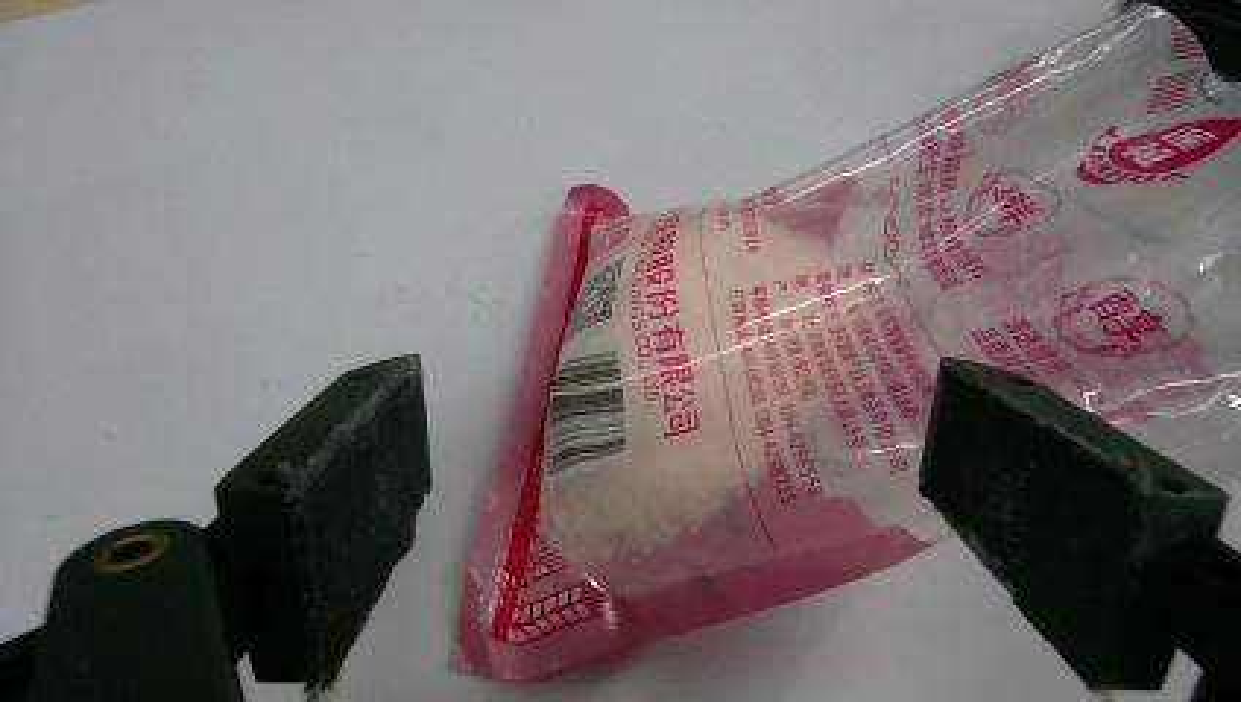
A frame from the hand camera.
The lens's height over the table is 6.4 inches.
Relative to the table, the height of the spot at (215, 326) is 0.0 inches.
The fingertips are 2.8 inches off the table.
